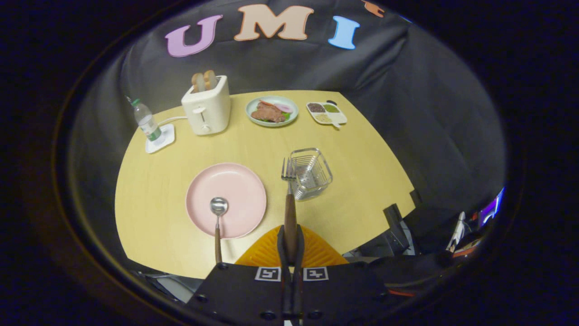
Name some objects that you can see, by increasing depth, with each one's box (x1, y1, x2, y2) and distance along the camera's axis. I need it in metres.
spoon with wooden handle: [210, 197, 228, 264]; 0.309 m
white toaster: [181, 76, 231, 135]; 0.343 m
pink plate: [185, 163, 266, 239]; 0.348 m
metal wire basket: [290, 148, 333, 200]; 0.389 m
plate of food: [246, 96, 299, 127]; 0.485 m
white divided tray: [306, 102, 347, 128]; 0.564 m

